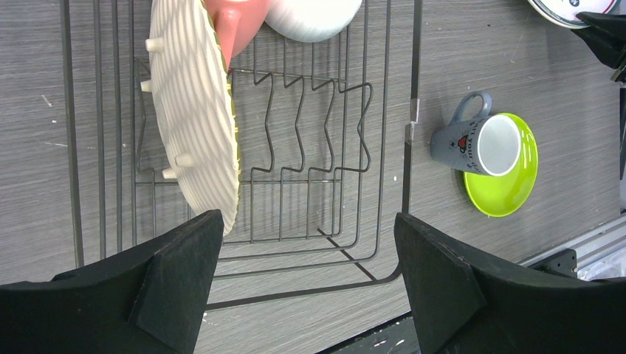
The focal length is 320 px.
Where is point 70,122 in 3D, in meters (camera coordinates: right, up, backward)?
(-0.213, 0.049, -0.277)

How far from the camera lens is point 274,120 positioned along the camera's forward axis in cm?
34.6

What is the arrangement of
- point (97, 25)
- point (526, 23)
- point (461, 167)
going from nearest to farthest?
point (97, 25) < point (461, 167) < point (526, 23)

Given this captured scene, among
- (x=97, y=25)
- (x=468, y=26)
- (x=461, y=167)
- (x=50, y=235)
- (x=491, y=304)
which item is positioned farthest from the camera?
(x=468, y=26)

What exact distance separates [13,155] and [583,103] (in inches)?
30.77

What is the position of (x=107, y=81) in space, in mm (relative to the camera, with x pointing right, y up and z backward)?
(-185, 87, -285)

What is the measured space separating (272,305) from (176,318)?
0.935ft

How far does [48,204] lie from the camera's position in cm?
27.6

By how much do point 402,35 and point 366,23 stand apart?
5.4 centimetres

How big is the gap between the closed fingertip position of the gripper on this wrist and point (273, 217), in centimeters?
21.2

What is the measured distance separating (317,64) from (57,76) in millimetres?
243

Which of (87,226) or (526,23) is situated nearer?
(87,226)

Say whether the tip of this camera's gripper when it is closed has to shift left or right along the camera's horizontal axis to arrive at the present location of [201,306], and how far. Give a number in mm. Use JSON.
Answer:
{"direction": "left", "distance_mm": 40}

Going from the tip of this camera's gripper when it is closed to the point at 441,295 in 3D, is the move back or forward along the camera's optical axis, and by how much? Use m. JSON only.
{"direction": "back", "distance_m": 0.053}

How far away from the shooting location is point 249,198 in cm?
34.3

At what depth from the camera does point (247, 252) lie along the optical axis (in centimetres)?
34.8

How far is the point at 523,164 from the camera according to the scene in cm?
48.8

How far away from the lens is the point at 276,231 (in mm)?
359

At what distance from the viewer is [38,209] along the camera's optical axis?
274 millimetres

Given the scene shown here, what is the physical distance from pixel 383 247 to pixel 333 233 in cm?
9.4

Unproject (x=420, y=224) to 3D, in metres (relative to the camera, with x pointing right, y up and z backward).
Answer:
(0.041, -0.018, -0.122)

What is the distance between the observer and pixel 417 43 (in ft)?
1.332

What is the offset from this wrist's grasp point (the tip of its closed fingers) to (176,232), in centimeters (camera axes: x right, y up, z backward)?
(-4.5, -0.1, 3.7)

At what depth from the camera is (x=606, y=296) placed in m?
0.044

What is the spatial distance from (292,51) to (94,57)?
0.186 m

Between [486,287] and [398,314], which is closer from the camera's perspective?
[486,287]

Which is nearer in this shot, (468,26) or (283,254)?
(283,254)
